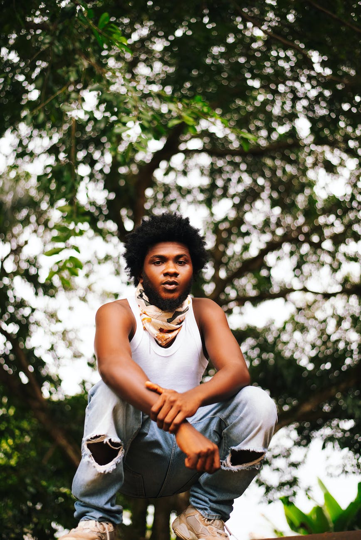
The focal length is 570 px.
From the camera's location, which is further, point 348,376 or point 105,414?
point 348,376

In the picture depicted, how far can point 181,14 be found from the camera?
5.38 meters

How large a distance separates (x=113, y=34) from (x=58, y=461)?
18.6 ft

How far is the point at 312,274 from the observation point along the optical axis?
8.20 metres

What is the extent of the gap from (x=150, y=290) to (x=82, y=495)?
3.13 feet

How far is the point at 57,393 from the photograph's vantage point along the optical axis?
7.14 m

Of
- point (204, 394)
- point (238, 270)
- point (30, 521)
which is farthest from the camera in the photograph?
point (238, 270)

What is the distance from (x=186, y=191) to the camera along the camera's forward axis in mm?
8430

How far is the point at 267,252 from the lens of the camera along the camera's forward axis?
7.81 meters

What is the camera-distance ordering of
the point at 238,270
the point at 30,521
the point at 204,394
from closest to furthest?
the point at 204,394 < the point at 30,521 < the point at 238,270

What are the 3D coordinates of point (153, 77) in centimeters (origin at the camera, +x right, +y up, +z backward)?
(-33, 238, -702)

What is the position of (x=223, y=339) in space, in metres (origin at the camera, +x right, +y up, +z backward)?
(0.19, -0.32, -2.58)

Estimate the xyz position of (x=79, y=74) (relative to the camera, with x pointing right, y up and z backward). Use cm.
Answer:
(-75, 145, -420)

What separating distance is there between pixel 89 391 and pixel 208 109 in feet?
6.97

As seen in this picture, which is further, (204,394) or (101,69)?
(101,69)

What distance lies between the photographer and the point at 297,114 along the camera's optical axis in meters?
6.56

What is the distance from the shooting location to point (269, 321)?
786 cm

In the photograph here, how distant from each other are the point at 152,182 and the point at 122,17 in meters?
2.90

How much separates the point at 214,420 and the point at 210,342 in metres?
0.37

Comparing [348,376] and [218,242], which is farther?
[218,242]

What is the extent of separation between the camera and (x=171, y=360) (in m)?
2.63

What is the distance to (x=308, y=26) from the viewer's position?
4.38 m

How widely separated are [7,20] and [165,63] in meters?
3.28
